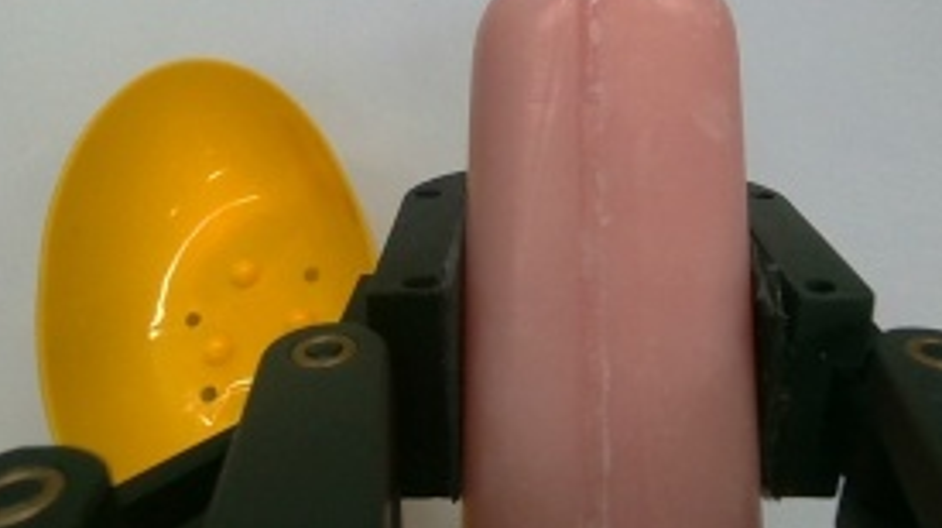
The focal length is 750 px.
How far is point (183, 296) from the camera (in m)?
0.19
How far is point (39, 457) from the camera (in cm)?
6.1
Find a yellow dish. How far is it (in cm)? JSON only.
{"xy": [207, 245], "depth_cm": 19.4}
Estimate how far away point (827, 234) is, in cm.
23.2
